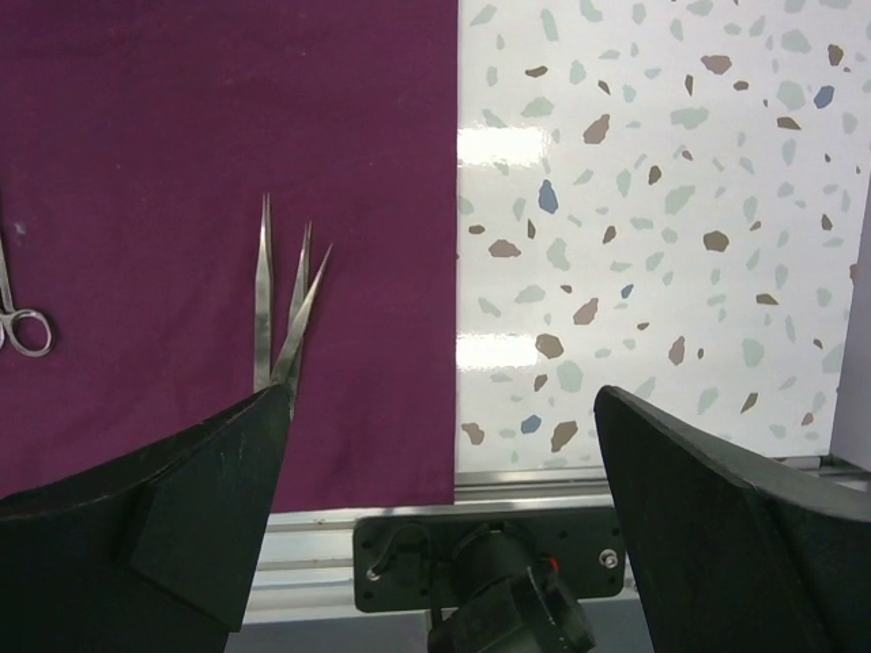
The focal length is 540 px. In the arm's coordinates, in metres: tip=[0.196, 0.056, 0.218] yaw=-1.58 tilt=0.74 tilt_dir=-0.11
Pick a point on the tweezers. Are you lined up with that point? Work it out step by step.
Tweezers: pixel (286, 370)
Where the gripper would land, going straight down: (416, 318)
Offset right in the image: about -0.084 m
Offset up in the image: about -0.032 m
Image right, in the arm's axes = (cos(yaw), sin(yaw)) = (cos(-1.58), sin(-1.58)) = (-0.009, -1.000)
Image up, in the arm's axes = (-sin(yaw), cos(yaw)) = (1.000, -0.009)
Move = offset right * image right + offset up * image up = -0.084 * (-0.009, -1.000) + (-0.032) * (1.000, -0.009) = (-0.031, 0.084) m
Goal = tip + move = (0.196, 0.056) + (-0.031, 0.084) = (0.165, 0.140) m
Distance to move = sqrt((-0.031)^2 + 0.084^2) = 0.090 m
Lined up (within 0.02 m)? 0.090 >= 0.02, so no
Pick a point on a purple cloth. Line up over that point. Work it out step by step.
Purple cloth: pixel (153, 116)
Where the gripper would land, going straight down: (416, 318)
Offset right in the image: about -0.154 m
Offset up in the image: about 0.124 m
Image right, in the arm's axes = (cos(yaw), sin(yaw)) = (cos(-1.58), sin(-1.58)) = (-0.009, -1.000)
Image up, in the arm's axes = (-sin(yaw), cos(yaw)) = (1.000, -0.009)
Move = offset right * image right + offset up * image up = -0.154 * (-0.009, -1.000) + 0.124 * (1.000, -0.009) = (0.125, 0.153) m
Goal = tip + move = (0.196, 0.056) + (0.125, 0.153) = (0.321, 0.209) m
Distance to move = sqrt(0.125^2 + 0.153^2) = 0.198 m
Already lined up (within 0.02 m)? 0.198 >= 0.02, so no
